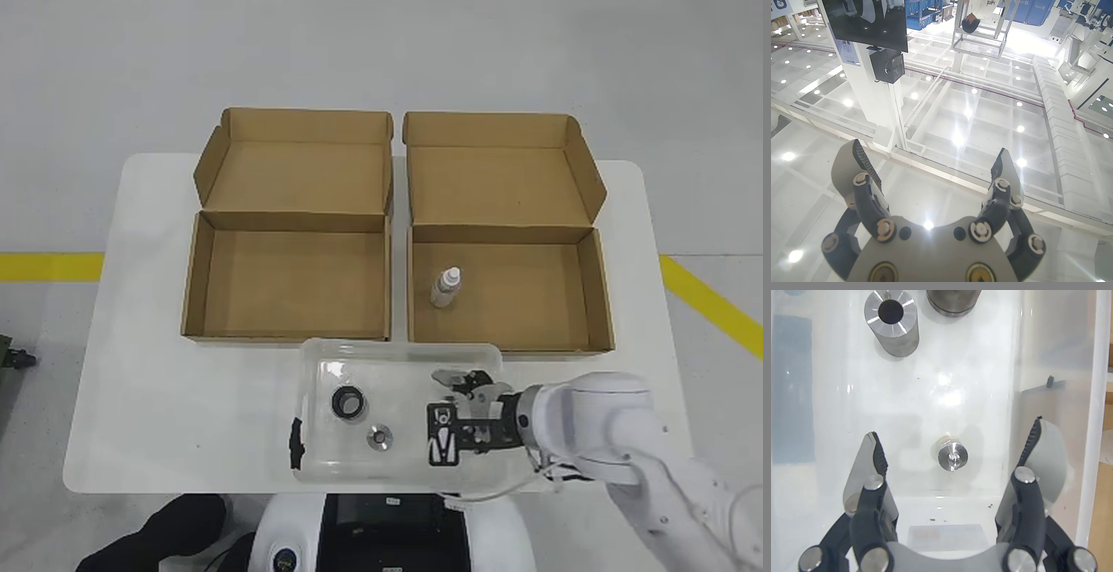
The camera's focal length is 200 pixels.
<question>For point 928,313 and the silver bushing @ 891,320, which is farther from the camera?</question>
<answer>point 928,313</answer>
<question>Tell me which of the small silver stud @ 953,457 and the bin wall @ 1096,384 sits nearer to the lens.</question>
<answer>the bin wall</answer>
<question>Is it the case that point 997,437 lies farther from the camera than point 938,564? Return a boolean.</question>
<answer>true</answer>
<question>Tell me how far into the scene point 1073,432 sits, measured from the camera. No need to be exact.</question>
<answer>12cm</answer>
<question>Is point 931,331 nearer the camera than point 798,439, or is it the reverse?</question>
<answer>point 798,439</answer>
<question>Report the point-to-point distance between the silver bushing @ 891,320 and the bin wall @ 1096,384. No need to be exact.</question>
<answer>15cm</answer>
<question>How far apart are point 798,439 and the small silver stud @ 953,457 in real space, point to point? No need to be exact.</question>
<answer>11cm</answer>
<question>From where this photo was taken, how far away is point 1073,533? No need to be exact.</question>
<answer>12cm</answer>
